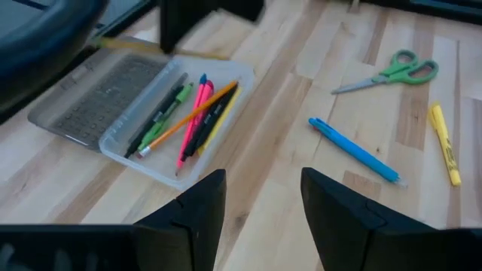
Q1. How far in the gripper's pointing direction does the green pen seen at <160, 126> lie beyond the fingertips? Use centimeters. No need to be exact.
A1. 24

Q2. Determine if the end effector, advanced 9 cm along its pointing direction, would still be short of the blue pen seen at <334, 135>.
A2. Yes.

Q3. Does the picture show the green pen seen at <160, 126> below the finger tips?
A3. No.

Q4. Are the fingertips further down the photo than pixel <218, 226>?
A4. No.

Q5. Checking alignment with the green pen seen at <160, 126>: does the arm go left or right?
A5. left

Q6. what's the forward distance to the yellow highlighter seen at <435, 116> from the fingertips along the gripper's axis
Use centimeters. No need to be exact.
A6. 25

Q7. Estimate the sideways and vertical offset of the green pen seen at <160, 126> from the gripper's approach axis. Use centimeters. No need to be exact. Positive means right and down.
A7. -13, +5

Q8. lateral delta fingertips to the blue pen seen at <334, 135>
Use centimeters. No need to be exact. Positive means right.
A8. +12

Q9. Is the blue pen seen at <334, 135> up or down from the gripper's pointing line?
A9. down

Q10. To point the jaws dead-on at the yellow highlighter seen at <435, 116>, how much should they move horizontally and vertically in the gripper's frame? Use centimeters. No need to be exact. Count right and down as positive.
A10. +27, +4

